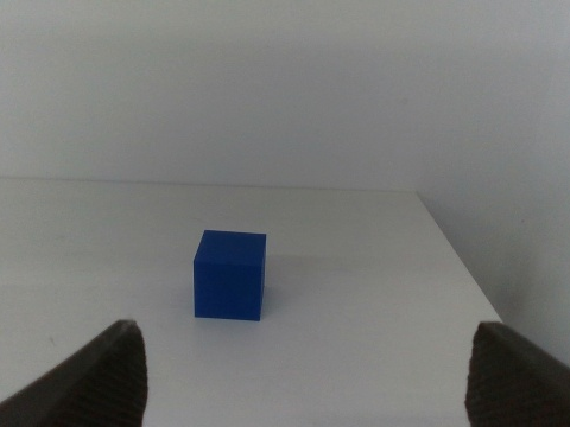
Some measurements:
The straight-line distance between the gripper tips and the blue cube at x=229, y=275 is 28.1 centimetres.
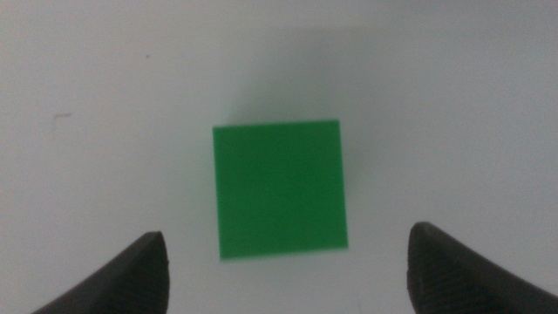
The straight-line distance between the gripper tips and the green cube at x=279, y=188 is 3.9 centimetres.
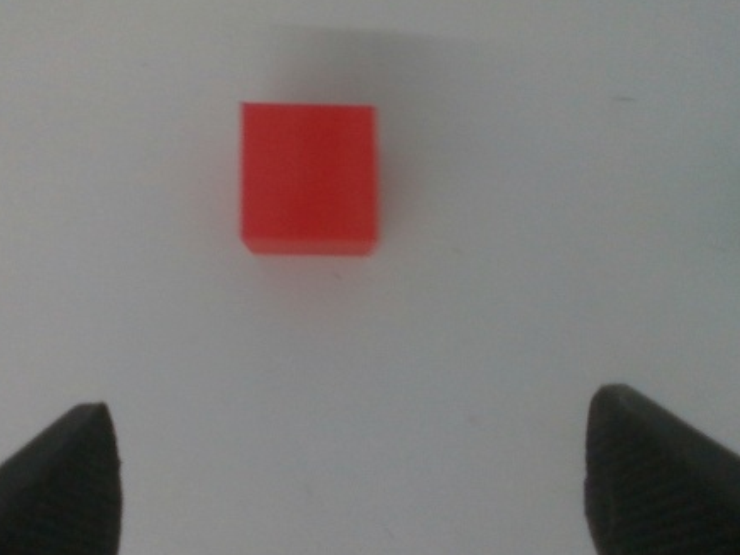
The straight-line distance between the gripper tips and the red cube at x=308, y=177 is 17.0 centimetres.
